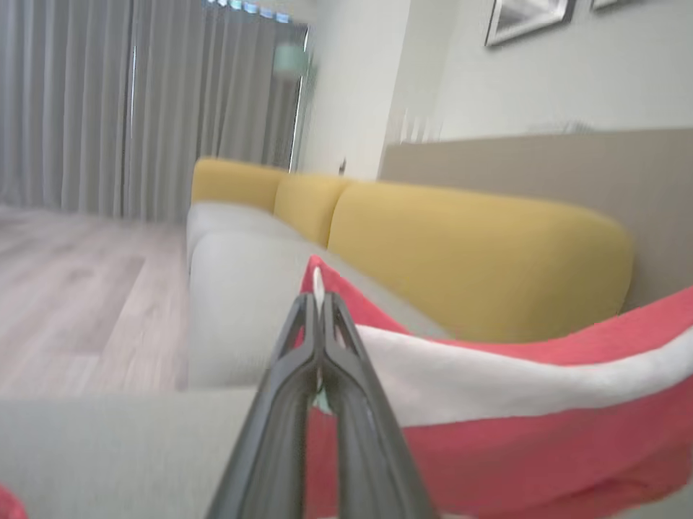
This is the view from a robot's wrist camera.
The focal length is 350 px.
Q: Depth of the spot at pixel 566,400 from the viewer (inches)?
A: Roughly 4.6 inches
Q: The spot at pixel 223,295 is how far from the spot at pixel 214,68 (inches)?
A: Roughly 126.8 inches
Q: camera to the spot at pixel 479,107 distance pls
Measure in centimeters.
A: Roughly 178.1 centimeters
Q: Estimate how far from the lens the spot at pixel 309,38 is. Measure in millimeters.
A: Roughly 3512 millimeters
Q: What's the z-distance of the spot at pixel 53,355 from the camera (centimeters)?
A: Roughly 96.3 centimeters
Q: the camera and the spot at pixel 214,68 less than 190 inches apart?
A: Yes
